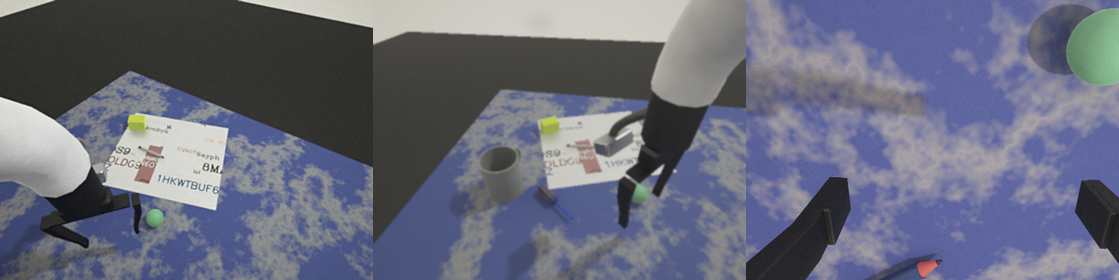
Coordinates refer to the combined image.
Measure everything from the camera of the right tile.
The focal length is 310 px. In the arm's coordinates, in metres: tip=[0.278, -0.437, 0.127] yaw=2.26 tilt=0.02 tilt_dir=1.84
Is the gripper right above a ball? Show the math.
Ball: at (1096, 48)
Going straight down, the gripper lands at: (950, 116)
Error right in the image ≈ 0.069 m
Error up in the image ≈ 0.046 m
Image right, in the arm's axes = (cos(yaw), sin(yaw)) = (cos(2.26), sin(2.26)) = (-0.636, 0.772)
Image up, in the arm's axes = (-sin(yaw), cos(yaw)) = (-0.772, -0.636)
Move = error right · image right + error up · image up = 0.069 · (-0.636, 0.772) + 0.046 · (-0.772, -0.636) = (-0.079, 0.024) m
Target = tip + move = (0.278, -0.437) + (-0.079, 0.024) = (0.199, -0.413) m
Length of the move = √((-0.079)² + 0.024²) = 0.083 m
Lined up (within 0.02 m)? 0.083 ≥ 0.02, so no
